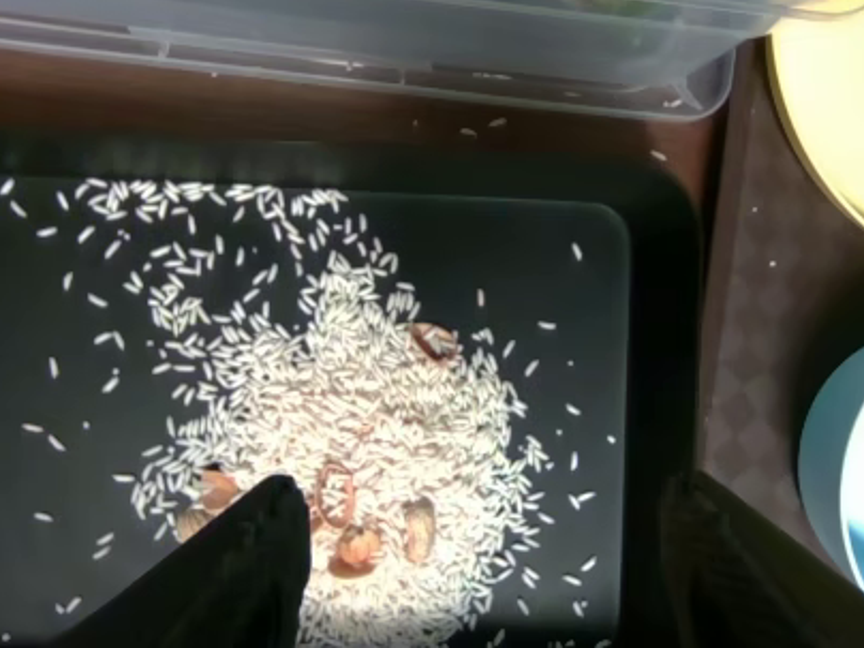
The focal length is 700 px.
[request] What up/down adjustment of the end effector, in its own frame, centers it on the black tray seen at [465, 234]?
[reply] down: 0.029 meters
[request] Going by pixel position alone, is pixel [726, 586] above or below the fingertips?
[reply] below
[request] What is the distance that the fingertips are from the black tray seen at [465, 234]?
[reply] approximately 0.163 meters
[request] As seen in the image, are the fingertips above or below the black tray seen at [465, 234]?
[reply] below
